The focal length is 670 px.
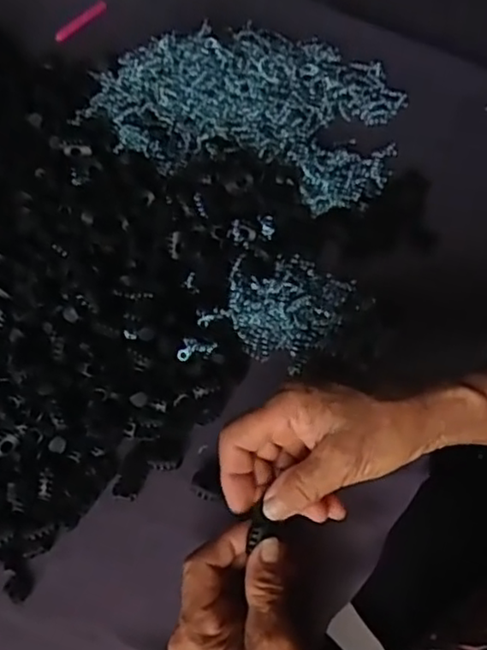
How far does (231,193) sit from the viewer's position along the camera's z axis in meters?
0.526

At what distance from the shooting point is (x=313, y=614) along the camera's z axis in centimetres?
36.6

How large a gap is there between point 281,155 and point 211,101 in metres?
0.089

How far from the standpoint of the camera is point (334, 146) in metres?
0.587

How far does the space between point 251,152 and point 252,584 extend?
0.361 m

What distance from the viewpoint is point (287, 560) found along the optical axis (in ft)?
1.188

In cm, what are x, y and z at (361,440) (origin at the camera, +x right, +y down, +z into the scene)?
(6.0, 5.9, 33.3)

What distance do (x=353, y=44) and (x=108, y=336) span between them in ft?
1.418

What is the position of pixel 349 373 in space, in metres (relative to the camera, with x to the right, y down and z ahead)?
(0.075, 0.036, 0.474)

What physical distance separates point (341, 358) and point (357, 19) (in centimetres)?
37.8

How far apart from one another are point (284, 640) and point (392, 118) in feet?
1.515

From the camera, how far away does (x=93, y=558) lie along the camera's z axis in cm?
39.4

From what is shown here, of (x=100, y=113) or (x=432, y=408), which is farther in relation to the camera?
(x=100, y=113)

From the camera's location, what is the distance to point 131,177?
0.537m

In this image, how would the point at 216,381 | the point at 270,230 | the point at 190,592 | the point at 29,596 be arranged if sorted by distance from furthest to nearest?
the point at 270,230 → the point at 216,381 → the point at 29,596 → the point at 190,592

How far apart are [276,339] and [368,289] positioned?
8.1 centimetres

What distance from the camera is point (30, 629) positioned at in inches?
14.63

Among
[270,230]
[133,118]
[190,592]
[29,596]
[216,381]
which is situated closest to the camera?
[190,592]

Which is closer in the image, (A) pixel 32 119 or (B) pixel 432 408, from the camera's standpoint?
(B) pixel 432 408

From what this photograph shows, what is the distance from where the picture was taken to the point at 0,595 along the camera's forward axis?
0.383m

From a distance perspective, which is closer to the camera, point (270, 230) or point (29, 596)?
point (29, 596)

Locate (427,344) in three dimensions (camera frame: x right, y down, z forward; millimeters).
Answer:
(131, 16, 477)

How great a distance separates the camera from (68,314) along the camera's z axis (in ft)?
1.493
